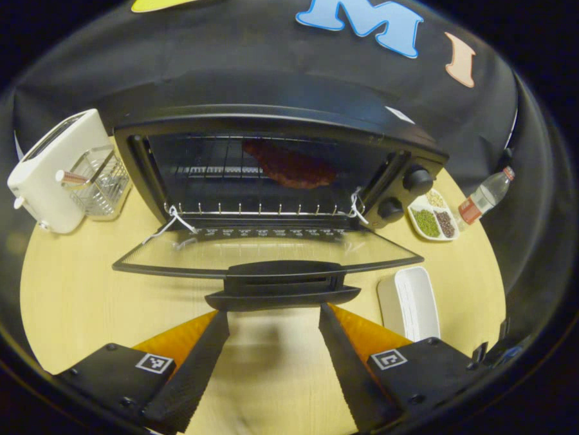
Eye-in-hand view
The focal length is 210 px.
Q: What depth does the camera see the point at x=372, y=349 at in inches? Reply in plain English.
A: I'd estimate 3.1 inches.
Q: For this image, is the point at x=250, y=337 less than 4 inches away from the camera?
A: no
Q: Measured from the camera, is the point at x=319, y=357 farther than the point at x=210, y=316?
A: yes
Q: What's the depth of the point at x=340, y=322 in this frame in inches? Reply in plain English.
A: It's about 4.5 inches away.
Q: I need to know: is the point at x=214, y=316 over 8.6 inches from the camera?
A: no
